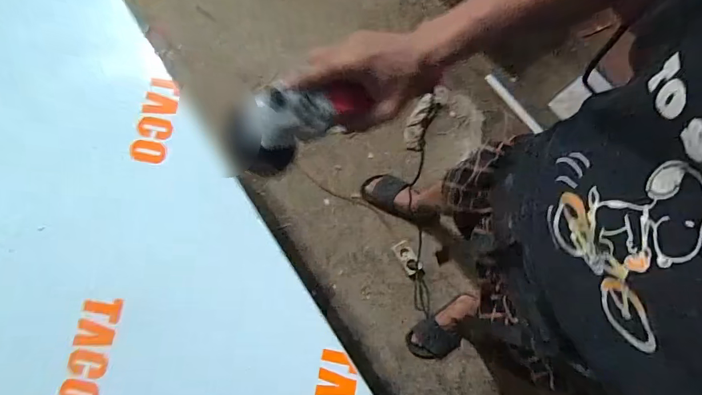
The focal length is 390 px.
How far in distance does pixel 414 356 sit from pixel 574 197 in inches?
43.15

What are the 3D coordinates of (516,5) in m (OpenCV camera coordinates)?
(0.163, -0.189, 0.386)

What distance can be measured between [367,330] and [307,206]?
463 millimetres

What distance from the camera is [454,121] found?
1.417 metres

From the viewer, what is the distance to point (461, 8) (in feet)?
1.360

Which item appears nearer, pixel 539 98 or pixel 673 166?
pixel 673 166

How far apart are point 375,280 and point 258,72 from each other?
2.975 ft

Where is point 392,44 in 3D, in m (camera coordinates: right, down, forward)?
(0.185, -0.679, 1.743)

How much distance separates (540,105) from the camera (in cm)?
141.4

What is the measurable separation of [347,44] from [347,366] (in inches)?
58.79

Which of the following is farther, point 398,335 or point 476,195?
point 398,335

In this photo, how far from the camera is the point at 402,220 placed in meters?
1.362

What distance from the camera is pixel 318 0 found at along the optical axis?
160.4 cm

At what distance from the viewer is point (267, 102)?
382mm

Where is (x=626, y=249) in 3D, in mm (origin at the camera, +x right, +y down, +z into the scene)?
(189, 35, 268)

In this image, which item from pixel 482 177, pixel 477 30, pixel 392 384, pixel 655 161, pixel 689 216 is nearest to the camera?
pixel 689 216

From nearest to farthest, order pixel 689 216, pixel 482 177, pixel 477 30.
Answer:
pixel 689 216 → pixel 477 30 → pixel 482 177

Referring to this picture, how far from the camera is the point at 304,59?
1628mm

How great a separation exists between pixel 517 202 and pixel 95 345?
50.7cm

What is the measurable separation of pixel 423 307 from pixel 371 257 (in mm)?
236

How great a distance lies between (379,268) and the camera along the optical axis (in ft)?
4.409

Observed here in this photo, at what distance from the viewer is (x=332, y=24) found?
1.635 m
